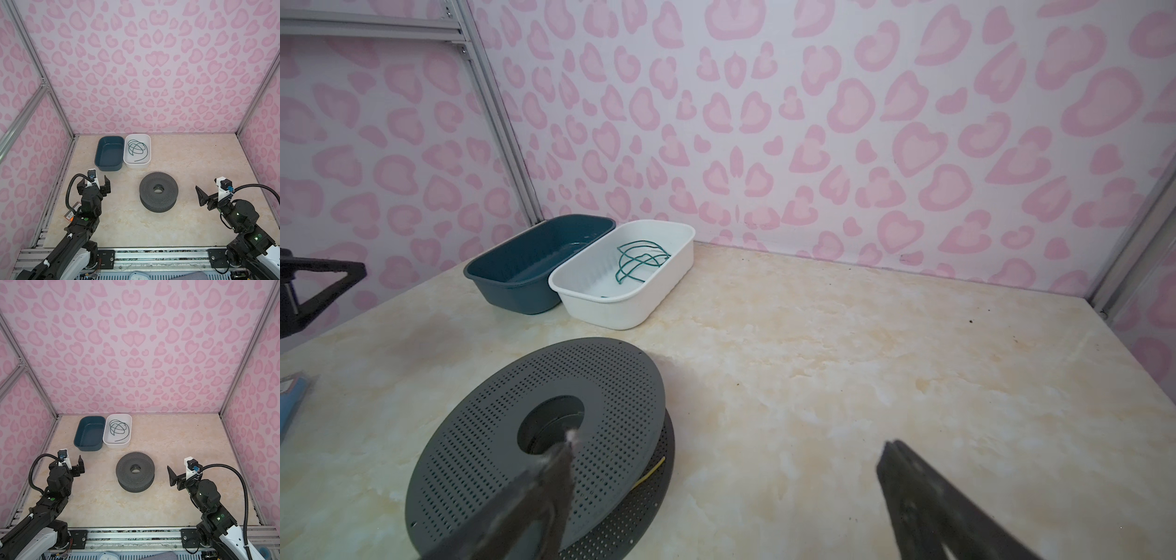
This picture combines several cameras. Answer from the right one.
Which one is less deep in the scene, the spot at pixel (570, 75) or the spot at pixel (676, 512)?
The spot at pixel (676, 512), I think.
Which one is less deep in the scene, the spot at pixel (528, 253) or the spot at pixel (466, 225)?
The spot at pixel (528, 253), I think.
Which one is less deep in the scene, the spot at pixel (637, 455) or the spot at pixel (844, 67)?
The spot at pixel (637, 455), I think.
For the log: distance between the spot at pixel (570, 75) and the spot at pixel (1023, 503), in cm?
Close to 90.3 centimeters.
how far away is the spot at pixel (1023, 503) from the camera in this shot
Give it in cm.
Estimated at 26.6 centimeters.
How much is the distance from the spot at pixel (637, 455) to the spot at pixel (528, 253), in cm?
About 51.9 centimeters.
